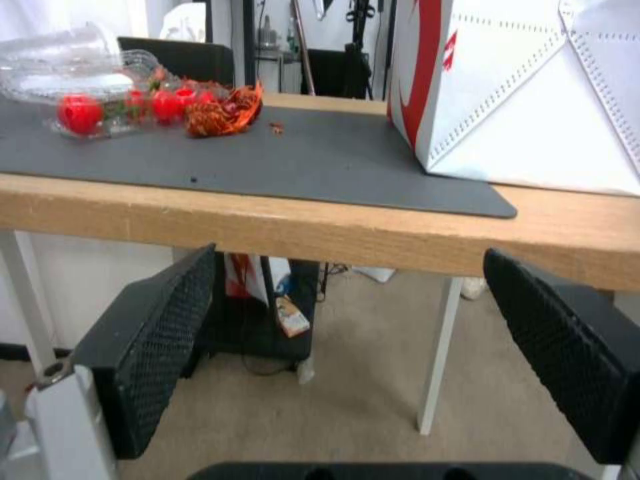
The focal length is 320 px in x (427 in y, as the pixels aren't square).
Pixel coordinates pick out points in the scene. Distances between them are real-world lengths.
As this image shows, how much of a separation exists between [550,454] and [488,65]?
3.803ft

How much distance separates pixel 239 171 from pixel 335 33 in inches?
107.37

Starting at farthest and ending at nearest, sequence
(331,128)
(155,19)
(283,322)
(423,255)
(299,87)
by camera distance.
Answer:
(299,87) > (283,322) > (155,19) > (331,128) > (423,255)

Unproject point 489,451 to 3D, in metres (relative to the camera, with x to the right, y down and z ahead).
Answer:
(0.530, 0.512, 1.032)

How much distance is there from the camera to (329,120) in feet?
1.66

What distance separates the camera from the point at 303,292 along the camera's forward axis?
56.82 inches

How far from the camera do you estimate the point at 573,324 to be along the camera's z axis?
0.266 feet

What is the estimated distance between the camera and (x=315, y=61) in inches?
101.00

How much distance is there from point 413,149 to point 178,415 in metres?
1.03

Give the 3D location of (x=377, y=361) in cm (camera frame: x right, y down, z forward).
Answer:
(21.2, 36.5, 128.7)

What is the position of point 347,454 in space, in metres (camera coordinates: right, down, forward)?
(0.069, 0.499, 0.992)

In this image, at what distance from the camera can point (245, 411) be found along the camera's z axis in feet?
3.51

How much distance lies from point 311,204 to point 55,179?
198 millimetres

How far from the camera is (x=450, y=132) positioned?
0.903 feet

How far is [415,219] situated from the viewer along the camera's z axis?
215 millimetres

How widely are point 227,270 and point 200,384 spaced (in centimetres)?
35.2

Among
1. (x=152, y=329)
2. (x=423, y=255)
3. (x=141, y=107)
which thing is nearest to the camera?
(x=152, y=329)

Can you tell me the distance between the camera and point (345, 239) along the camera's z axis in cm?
20.5

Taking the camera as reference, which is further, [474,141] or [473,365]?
[473,365]

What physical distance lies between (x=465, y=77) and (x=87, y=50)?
575mm

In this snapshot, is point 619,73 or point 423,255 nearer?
point 423,255

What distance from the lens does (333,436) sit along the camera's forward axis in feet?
3.39

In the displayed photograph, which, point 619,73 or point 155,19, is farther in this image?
point 155,19
